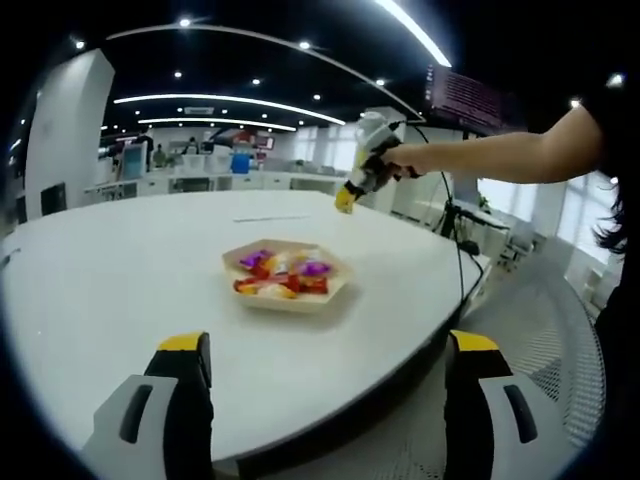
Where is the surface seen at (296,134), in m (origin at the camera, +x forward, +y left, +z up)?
(4.991, 0.796, 2.868)

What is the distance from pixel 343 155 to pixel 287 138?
1588 millimetres

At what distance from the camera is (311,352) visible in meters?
0.213

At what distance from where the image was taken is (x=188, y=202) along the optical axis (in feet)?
2.504

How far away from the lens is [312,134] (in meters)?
4.917

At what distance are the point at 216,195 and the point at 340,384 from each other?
1028 millimetres

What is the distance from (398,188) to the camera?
4672mm

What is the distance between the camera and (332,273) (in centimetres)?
36.5

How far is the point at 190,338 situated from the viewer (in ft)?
0.256

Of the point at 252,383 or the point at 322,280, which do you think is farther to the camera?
the point at 322,280

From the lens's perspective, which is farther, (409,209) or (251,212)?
(409,209)

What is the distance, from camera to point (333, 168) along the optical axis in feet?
14.816

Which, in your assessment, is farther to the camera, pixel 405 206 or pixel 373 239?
pixel 405 206

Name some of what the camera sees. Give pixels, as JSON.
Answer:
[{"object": "mesh chair", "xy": [545, 331]}]

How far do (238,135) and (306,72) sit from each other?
9.276 ft

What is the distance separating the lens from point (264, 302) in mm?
249

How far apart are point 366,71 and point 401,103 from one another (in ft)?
3.439

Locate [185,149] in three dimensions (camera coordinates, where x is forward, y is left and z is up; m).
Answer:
(4.410, 3.862, 2.579)
